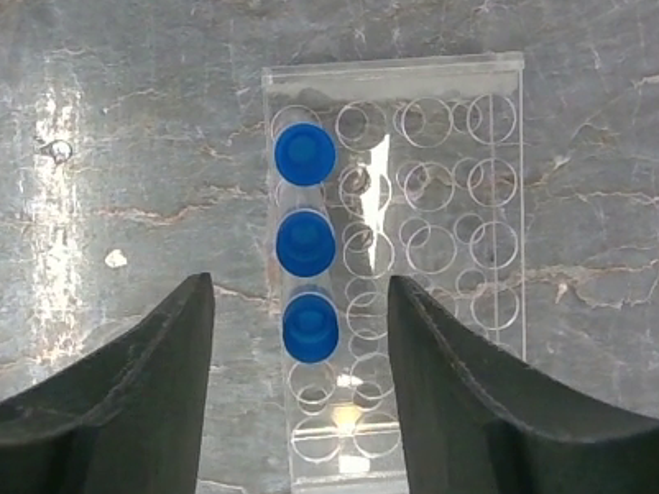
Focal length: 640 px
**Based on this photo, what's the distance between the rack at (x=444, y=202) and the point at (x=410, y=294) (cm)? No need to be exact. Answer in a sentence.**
From the rack at (x=444, y=202) to the point at (x=410, y=294) it is 10 cm.

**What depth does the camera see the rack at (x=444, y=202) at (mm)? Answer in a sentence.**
Looking through the camera, the rack at (x=444, y=202) is about 223 mm away.

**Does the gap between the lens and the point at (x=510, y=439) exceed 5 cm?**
Yes.

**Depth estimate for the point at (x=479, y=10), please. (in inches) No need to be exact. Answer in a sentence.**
Along the camera's viewing axis, the point at (x=479, y=10) is 8 in out.

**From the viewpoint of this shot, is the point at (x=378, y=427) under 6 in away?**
No.

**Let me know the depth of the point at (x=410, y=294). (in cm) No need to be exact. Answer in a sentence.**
Along the camera's viewing axis, the point at (x=410, y=294) is 13 cm out.

